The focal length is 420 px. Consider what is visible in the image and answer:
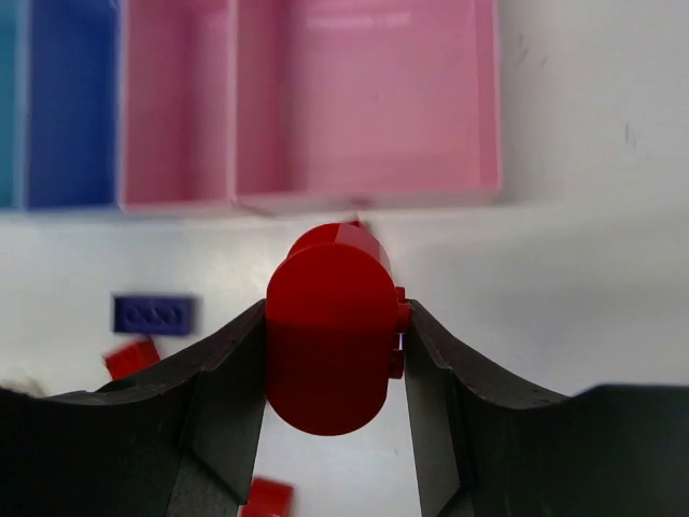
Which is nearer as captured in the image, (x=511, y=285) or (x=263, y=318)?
(x=263, y=318)

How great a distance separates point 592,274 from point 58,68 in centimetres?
39.2

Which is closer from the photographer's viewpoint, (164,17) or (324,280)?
(324,280)

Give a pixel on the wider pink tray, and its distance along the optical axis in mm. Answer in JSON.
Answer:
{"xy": [366, 96], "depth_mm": 298}

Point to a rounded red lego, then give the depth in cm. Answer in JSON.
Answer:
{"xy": [327, 345], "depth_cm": 12.7}

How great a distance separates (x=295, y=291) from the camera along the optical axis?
12.5 centimetres

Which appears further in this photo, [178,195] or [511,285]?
[178,195]

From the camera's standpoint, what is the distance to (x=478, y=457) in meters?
0.058

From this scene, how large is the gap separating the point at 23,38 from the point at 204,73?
0.112 metres

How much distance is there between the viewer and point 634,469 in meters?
0.030

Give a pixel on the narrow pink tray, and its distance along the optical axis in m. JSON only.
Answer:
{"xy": [179, 96], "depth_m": 0.311}

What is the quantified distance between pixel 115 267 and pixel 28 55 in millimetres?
156

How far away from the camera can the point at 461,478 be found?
0.064 metres

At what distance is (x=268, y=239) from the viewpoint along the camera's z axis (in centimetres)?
31.2

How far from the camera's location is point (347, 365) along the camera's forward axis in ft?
0.422

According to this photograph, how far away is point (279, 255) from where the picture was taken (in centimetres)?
31.0

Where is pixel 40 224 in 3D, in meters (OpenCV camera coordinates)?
(-0.264, -0.026, 0.351)

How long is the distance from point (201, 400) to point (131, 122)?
0.796 feet

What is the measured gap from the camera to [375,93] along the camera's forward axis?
0.297 meters

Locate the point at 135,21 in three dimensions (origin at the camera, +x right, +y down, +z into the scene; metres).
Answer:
(-0.140, -0.150, 0.267)
